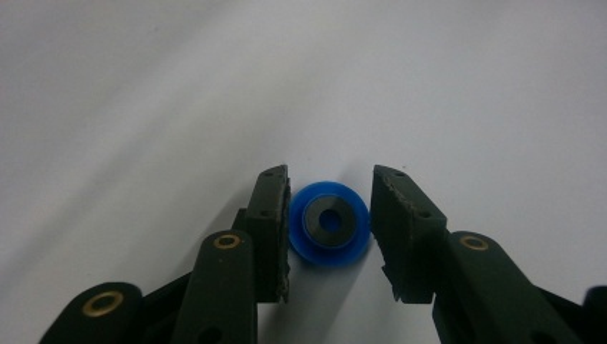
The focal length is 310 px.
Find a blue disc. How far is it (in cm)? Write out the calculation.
Location: (329, 212)
Endpoints: (329, 182), (329, 265)
Apparent size = 265 − 182 = 83 px
Real size ≈ 2.4 cm
Distance from the camera = focal length × real size ÷ apparent size = 310 × 2.4 ÷ 83 = 9.0 cm
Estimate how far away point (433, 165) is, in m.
0.132
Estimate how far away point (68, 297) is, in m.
0.097
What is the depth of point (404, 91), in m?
0.147
